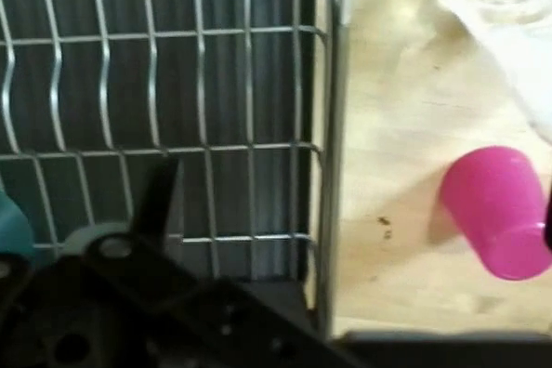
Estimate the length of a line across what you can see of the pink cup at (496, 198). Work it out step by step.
Real span ≈ 10.0 cm
Opposite edges: (467, 154), (544, 270)
Span in pixels = √((544 − 467)² + (270 − 154)²) = 139 px
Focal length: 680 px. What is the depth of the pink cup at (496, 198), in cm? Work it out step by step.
Distance = focal length × real span / span in pixels = 680 × 10.0 / 139 = 48.9 cm
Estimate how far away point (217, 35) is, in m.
0.439
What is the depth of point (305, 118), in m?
0.474
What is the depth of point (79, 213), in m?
0.509
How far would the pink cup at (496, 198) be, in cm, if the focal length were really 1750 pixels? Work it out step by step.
Distance = focal length × real span / span in pixels = 1750 × 10.0 / 139 = 125.9 cm
